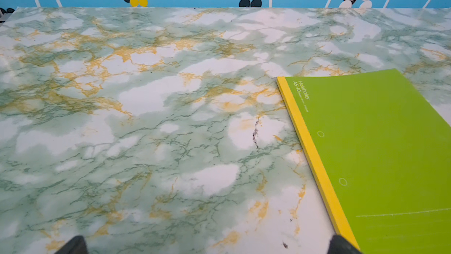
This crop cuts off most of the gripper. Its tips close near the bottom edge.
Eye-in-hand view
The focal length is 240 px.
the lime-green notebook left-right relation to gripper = right
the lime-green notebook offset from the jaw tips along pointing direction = 3.3 in
